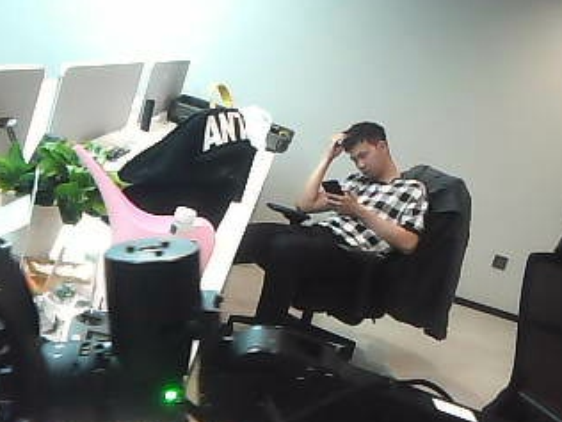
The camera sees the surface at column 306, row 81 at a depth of 5058 mm.
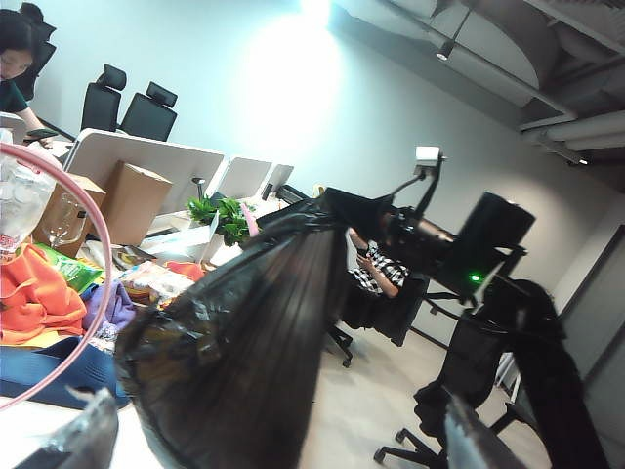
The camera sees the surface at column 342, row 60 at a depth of 4865 mm.
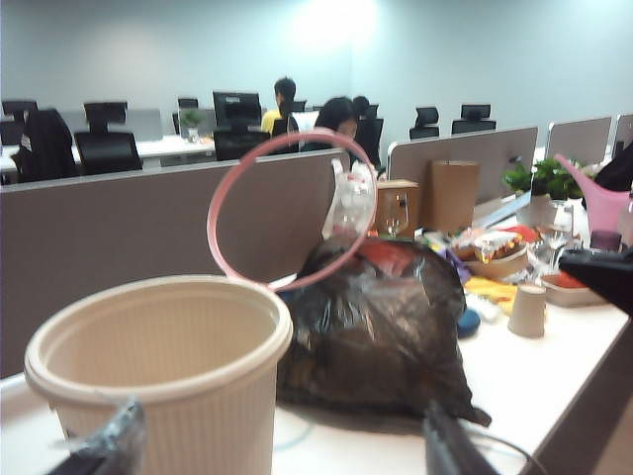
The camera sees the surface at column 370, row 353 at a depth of 662 mm.
